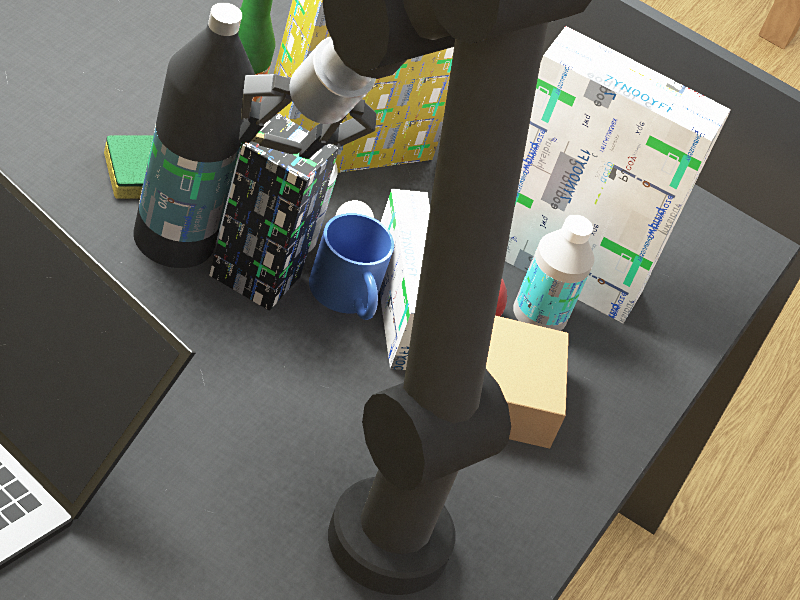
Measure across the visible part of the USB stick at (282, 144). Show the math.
True size ≈ 4.5 cm
Edge pixels: (255, 137), (301, 149)
Size in pixels = √((301 − 255)² + (149 − 137)²) = 48 px
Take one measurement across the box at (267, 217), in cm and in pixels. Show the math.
True size ≈ 9.6 cm
Edge pixels: (227, 205), (313, 231)
Size in pixels = √((313 − 227)² + (231 − 205)²) = 90 px
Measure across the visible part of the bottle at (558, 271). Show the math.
True size ≈ 6.0 cm
Edge pixels: (532, 260), (584, 283)
Size in pixels = √((584 − 532)² + (283 − 260)²) = 57 px
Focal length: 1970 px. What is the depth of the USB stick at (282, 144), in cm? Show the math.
Depth = focal length × true size / size in pixels = 1970 × 4.5 / 48 = 184.7 cm
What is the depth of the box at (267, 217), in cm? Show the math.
Depth = focal length × true size / size in pixels = 1970 × 9.6 / 90 = 210.1 cm
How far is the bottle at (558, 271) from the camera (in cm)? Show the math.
Depth = focal length × true size / size in pixels = 1970 × 6.0 / 57 = 207.4 cm
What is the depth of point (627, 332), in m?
2.172
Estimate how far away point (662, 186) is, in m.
2.043
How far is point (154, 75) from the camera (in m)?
2.269
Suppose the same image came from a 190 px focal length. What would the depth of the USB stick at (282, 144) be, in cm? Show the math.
Depth = focal length × true size / size in pixels = 190 × 4.5 / 48 = 17.8 cm
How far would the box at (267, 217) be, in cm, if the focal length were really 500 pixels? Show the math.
Depth = focal length × true size / size in pixels = 500 × 9.6 / 90 = 53.3 cm
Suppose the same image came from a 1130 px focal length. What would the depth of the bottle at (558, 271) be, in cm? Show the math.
Depth = focal length × true size / size in pixels = 1130 × 6.0 / 57 = 118.9 cm
